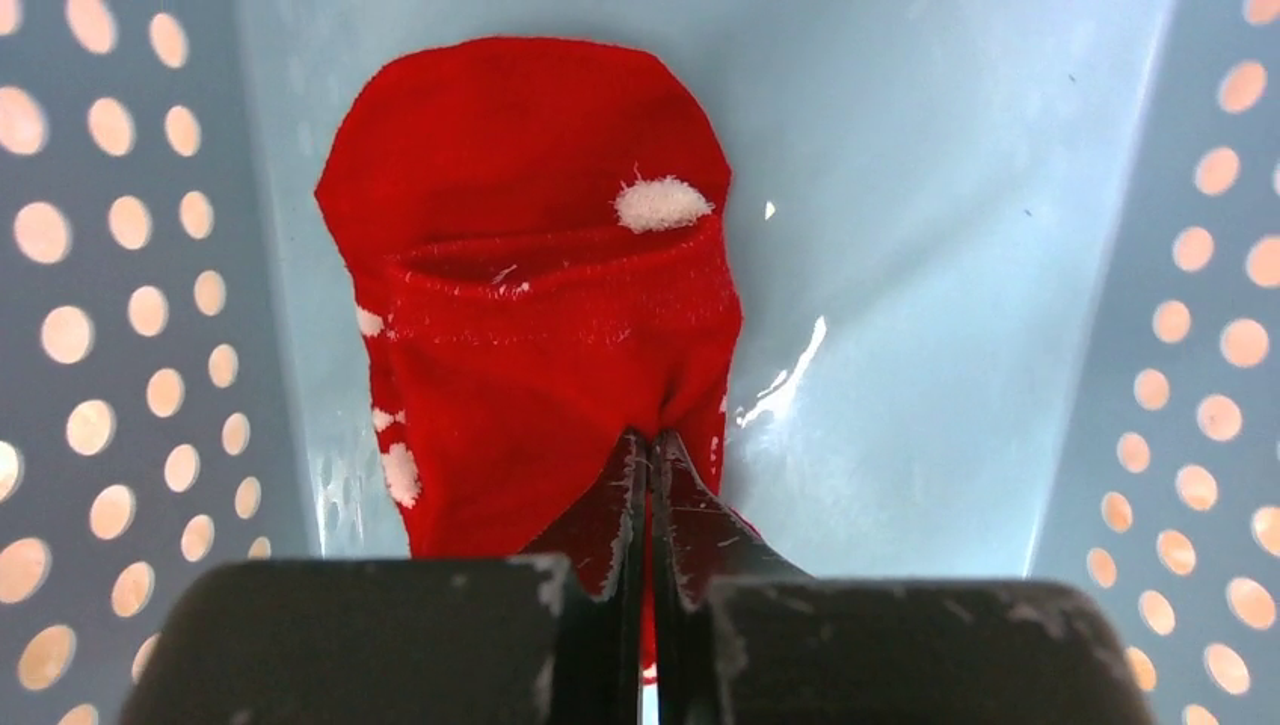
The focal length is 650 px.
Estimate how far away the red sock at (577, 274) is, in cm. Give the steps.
Physical span ≈ 8.6 cm
Edges: (361, 329), (722, 239)
Span in pixels = √((722 − 361)² + (329 − 239)²) = 372 px
Distance = focal length × physical span / span in pixels = 650 × 8.6 / 372 = 15.0 cm
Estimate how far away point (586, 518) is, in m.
0.09
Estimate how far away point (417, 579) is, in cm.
3.3
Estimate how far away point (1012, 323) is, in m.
0.16
